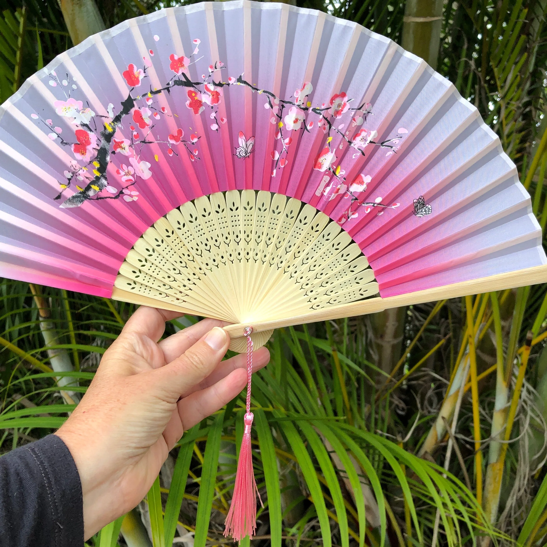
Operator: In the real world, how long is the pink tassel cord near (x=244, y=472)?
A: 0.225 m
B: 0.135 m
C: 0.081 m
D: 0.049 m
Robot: B
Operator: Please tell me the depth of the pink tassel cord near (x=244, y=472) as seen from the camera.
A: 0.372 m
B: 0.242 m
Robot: A
